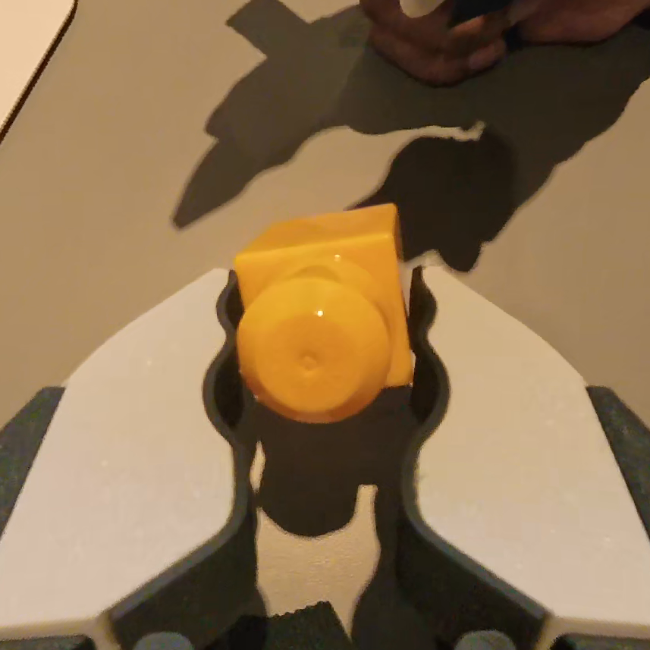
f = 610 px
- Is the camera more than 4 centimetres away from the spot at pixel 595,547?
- yes
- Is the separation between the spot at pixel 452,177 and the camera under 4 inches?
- no
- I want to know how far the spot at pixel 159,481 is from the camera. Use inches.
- approx. 3.0 inches
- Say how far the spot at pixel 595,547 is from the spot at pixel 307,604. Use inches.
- approx. 4.2 inches
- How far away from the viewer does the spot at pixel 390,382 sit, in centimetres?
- approx. 11.7 centimetres
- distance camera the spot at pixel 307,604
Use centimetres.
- approx. 15.6 centimetres
